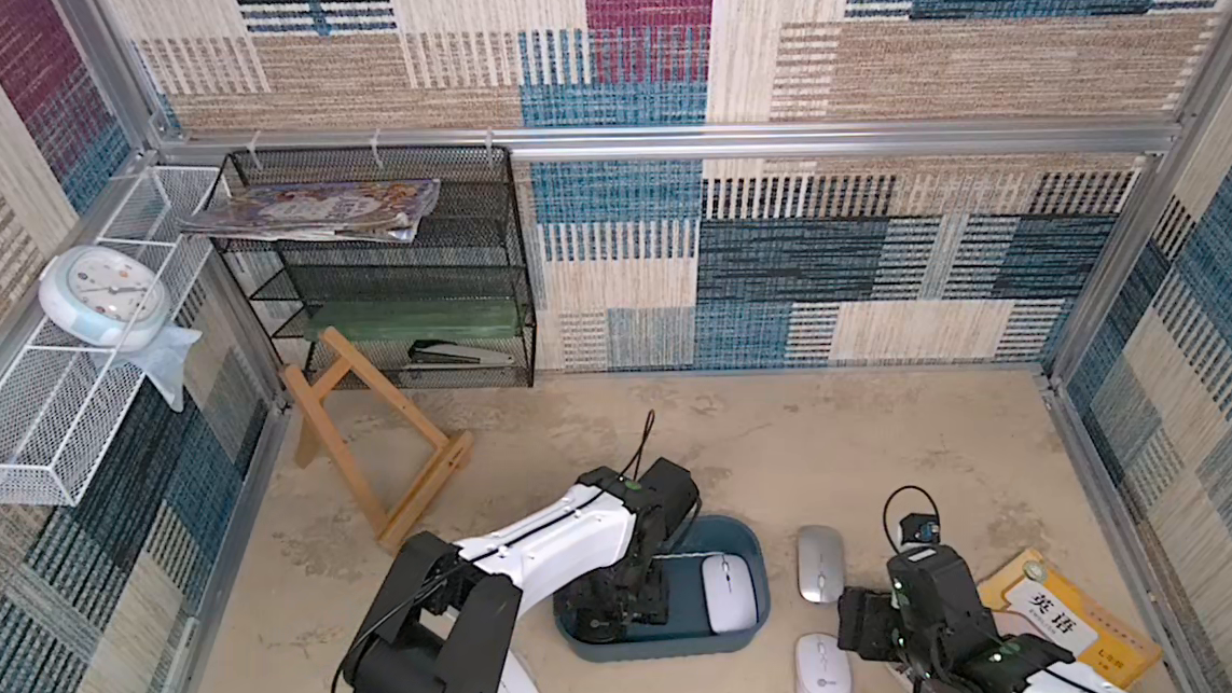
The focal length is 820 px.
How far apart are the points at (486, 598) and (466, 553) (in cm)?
4.9
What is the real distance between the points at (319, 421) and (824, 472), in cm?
64.6
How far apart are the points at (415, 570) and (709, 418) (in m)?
0.680
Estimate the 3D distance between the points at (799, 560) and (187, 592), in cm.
76.4
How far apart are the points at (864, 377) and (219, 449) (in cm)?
92.6
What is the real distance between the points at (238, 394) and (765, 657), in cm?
81.3
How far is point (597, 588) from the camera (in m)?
0.847
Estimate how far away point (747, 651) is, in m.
0.951
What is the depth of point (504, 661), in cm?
56.6
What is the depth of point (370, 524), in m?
1.006
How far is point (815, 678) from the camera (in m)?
0.902
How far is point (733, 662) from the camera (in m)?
0.941
